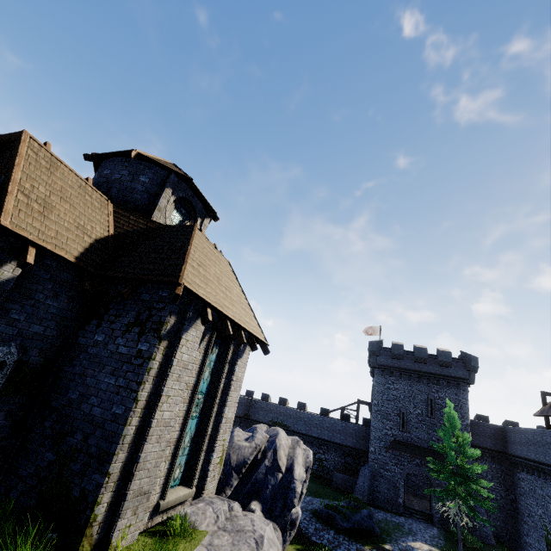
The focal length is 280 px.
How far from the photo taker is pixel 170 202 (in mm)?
12312

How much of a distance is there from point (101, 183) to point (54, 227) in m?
5.26

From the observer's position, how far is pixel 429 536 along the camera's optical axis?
23031mm

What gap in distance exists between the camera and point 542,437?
23.5 metres

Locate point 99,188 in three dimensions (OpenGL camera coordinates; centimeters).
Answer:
(-733, 360, -1147)

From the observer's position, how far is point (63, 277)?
25.1ft

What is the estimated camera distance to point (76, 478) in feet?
20.0

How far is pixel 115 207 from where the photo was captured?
10523mm

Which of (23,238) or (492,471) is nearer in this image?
(23,238)

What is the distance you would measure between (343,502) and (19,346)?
101 feet

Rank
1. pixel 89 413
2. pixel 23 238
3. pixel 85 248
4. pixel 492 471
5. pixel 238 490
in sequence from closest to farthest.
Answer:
pixel 23 238, pixel 89 413, pixel 85 248, pixel 238 490, pixel 492 471

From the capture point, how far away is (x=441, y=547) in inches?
840

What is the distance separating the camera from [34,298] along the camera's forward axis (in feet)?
23.1

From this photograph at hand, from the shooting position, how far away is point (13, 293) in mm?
6625

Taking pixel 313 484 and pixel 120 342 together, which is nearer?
pixel 120 342

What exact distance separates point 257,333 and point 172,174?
8031mm

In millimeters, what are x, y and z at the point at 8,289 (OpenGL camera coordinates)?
(-6182, -329, -6371)

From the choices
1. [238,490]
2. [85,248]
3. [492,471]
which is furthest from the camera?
[492,471]

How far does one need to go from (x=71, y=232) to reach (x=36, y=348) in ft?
10.5

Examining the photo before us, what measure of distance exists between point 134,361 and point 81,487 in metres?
2.71

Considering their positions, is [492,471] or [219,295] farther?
[492,471]

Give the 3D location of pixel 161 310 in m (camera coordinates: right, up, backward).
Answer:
(-3.09, -0.94, -7.45)

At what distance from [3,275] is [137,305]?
2869 millimetres
